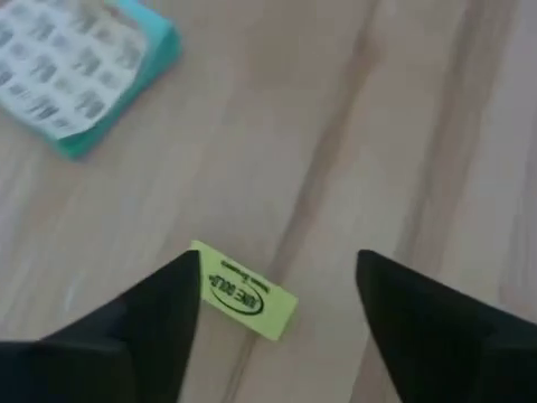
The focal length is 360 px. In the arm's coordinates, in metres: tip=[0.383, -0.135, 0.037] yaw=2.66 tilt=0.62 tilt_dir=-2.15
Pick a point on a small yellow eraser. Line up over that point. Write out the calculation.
Small yellow eraser: pixel (253, 301)
Going straight down, the gripper lands at: (266, 277)
Offset right in the picture: about -0.006 m
Offset up in the picture: about -0.010 m
Picture right, in the arm's axes = (cos(yaw), sin(yaw)) = (cos(2.66), sin(2.66)) = (-0.886, 0.463)
Picture up, in the arm's axes = (-sin(yaw), cos(yaw)) = (-0.463, -0.886)
Move = offset right * picture right + offset up * picture up = -0.006 * (-0.886, 0.463) + (-0.010) * (-0.463, -0.886) = (0.010, 0.006) m
Target = tip + move = (0.383, -0.135) + (0.010, 0.006) = (0.393, -0.129) m
Distance to move = sqrt(0.010^2 + 0.006^2) = 0.012 m
Already lined up (within 0.02 m)? 0.012 < 0.02, so yes
